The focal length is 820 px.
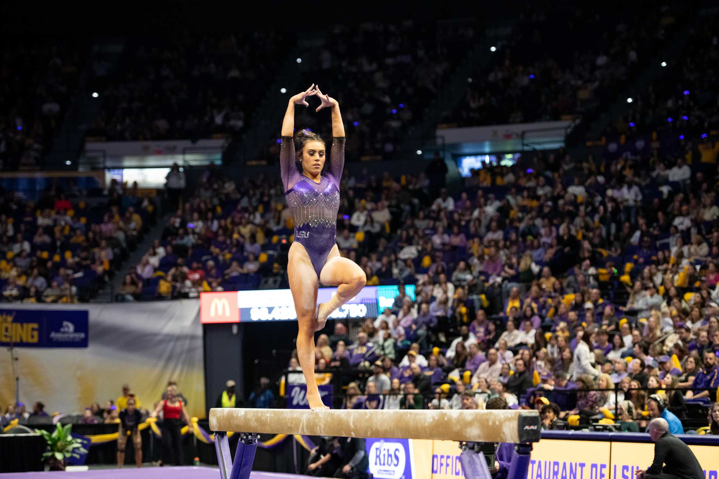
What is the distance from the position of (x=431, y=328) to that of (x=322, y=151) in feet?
29.4

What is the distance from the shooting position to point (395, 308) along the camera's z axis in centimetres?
1477

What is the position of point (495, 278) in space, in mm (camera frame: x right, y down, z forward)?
(2450, 702, 14750)

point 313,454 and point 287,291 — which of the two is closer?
point 313,454

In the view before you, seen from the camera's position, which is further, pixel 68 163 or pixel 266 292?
pixel 68 163

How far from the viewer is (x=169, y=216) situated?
2136 centimetres

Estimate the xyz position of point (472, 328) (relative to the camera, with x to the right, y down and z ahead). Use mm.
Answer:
(1869, 1477, 13531)

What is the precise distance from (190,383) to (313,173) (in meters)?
11.2

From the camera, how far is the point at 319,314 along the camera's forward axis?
207 inches

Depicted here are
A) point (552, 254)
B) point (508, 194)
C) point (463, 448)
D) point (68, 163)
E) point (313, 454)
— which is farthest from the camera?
point (68, 163)

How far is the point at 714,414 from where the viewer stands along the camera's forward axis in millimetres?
7793

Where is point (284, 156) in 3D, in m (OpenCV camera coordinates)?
(-0.49, -0.55, 5.39)

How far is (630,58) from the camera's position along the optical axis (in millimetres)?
20578

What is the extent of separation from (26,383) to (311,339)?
1263 cm

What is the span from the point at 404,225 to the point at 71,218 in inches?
339

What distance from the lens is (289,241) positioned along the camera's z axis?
17.8 meters

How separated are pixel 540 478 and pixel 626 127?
12.0 m

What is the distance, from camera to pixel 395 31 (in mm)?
25297

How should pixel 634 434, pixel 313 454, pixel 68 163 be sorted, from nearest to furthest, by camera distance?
pixel 634 434
pixel 313 454
pixel 68 163

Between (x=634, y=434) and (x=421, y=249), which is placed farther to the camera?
(x=421, y=249)

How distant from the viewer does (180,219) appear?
65.5ft

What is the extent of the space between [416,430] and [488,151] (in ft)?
57.4

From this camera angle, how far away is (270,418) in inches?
208
